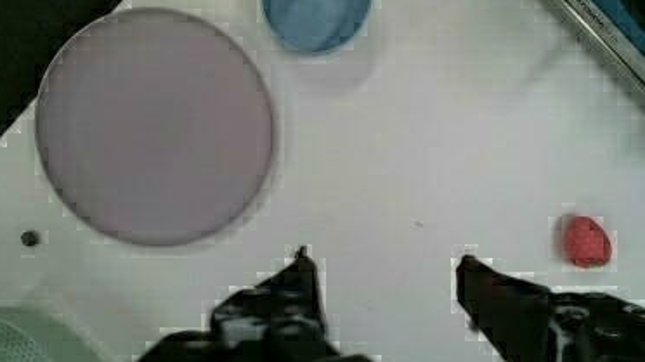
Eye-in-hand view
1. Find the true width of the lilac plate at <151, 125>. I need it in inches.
8.9 inches.
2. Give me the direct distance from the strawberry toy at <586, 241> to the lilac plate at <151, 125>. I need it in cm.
44.6 centimeters.
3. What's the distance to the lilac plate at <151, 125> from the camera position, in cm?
51.6 centimeters.
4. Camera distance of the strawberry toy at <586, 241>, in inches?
21.2 inches.
